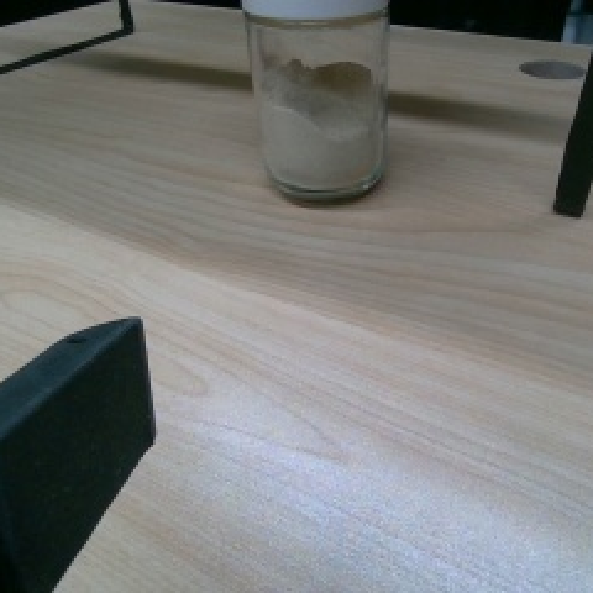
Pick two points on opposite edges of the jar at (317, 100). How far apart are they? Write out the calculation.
Physical span ≈ 5.6 cm
Endpoints: (258, 100), (386, 100)
Apparent span = 386 - 258 = 128 px
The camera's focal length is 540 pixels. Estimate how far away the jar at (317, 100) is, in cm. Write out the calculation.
Depth = focal length * physical span / apparent span = 540 * 5.6 / 128 = 23.6 cm
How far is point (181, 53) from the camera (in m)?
0.454
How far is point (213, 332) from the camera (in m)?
0.188
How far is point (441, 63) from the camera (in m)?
0.434
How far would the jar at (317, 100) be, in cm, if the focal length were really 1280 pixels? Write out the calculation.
Depth = focal length * physical span / apparent span = 1280 * 5.6 / 128 = 56.0 cm
